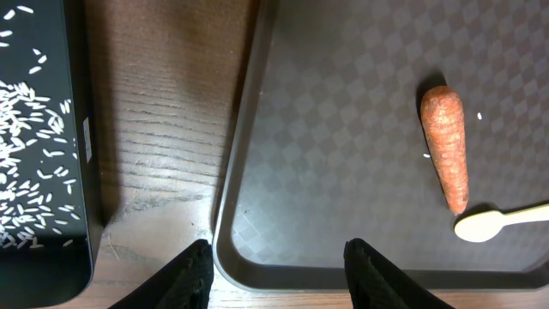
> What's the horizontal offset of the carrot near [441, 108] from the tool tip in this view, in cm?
11.3 centimetres to the right
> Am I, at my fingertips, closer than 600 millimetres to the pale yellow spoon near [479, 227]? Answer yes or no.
yes
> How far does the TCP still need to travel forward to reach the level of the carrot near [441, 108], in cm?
11.3 centimetres
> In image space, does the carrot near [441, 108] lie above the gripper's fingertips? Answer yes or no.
yes
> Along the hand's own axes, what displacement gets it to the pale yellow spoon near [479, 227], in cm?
19.6 centimetres to the right, 10.8 centimetres down, 13.9 centimetres forward
